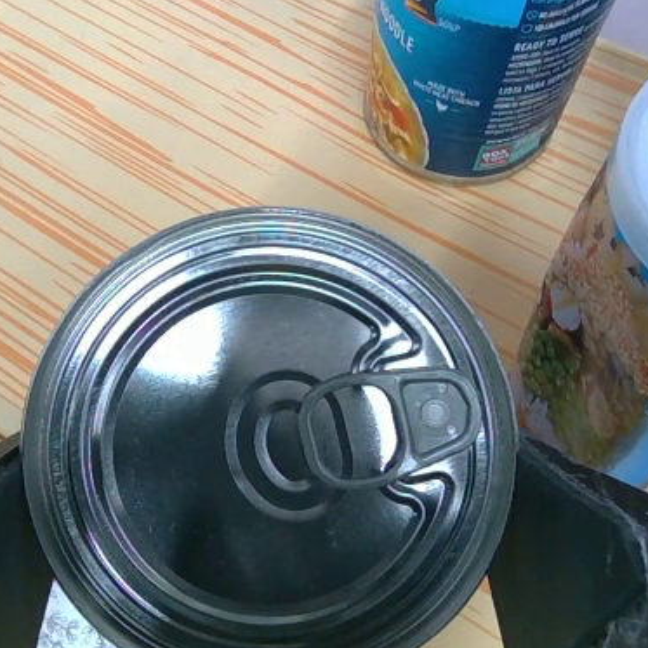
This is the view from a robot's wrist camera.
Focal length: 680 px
Are the fingers to the left of the tin located at (490, 9)? (yes/no)
yes
Does forward motion of 0.19 m put the gripper's fingertips on the near side of the point level with the tin located at (490, 9)? (yes/no)
no
